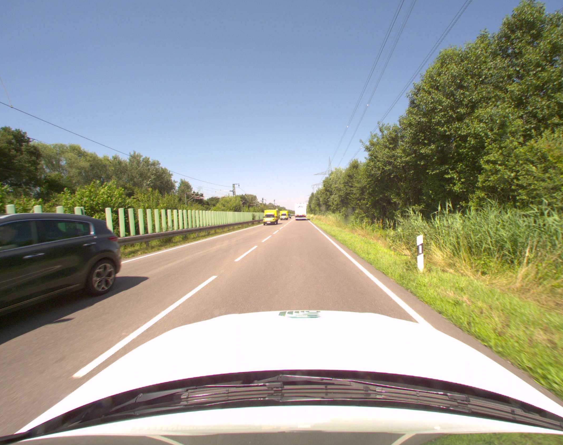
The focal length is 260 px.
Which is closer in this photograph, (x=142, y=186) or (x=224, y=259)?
(x=224, y=259)

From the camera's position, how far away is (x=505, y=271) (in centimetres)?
565

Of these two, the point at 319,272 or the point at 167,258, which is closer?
the point at 319,272

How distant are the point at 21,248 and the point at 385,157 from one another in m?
16.2

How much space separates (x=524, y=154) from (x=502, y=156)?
908 millimetres

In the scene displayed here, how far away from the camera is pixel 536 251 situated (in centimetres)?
551

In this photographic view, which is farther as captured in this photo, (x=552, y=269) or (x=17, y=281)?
(x=552, y=269)

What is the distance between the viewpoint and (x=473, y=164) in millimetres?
9414

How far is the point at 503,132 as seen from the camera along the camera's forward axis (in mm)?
8077

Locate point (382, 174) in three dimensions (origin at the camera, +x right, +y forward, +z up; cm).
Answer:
(691, 1701, 325)

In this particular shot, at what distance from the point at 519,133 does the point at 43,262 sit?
12.3 m

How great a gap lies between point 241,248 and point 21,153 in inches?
1787

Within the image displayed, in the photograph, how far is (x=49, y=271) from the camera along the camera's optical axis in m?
4.23

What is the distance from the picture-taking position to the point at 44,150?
4952 centimetres

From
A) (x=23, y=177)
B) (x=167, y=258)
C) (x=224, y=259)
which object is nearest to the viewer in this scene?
(x=224, y=259)

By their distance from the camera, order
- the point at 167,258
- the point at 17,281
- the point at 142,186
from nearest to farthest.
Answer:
the point at 17,281 → the point at 167,258 → the point at 142,186

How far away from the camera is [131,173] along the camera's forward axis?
67.5 m

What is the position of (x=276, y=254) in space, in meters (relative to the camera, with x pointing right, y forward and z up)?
(-0.18, 9.84, -1.19)

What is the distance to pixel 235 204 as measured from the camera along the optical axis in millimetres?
40195

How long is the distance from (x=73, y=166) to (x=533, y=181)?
65807 millimetres

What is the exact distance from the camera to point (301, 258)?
29.1ft

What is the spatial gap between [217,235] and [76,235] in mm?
14892

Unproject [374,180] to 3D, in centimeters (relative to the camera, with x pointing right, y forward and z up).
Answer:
(735, 1965, 324)
